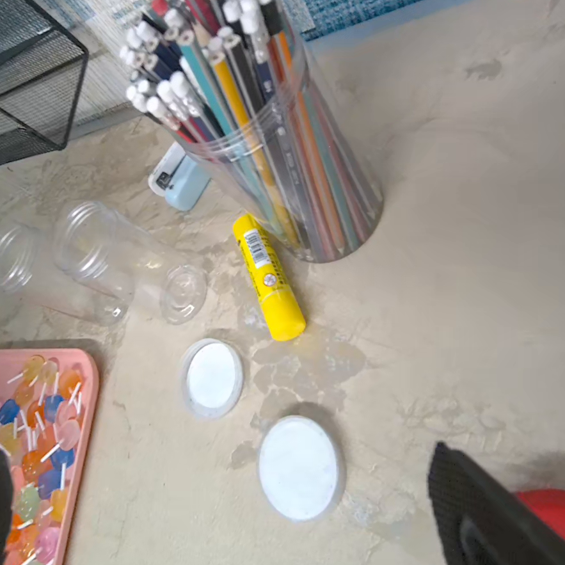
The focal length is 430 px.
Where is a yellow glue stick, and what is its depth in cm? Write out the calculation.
Pixel: (279, 308)
Opposite edges: (240, 216), (292, 338)
Apparent size = √((292 − 240)² + (338 − 216)²) = 133 px
Real size ≈ 10.0 cm
Depth = focal length × real size ÷ apparent size = 430 × 10.0 ÷ 133 = 32.3 cm
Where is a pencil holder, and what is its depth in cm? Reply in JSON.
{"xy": [288, 166], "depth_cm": 24.0}
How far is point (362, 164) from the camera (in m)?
0.292
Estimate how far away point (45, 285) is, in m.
0.359
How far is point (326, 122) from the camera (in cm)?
24.9
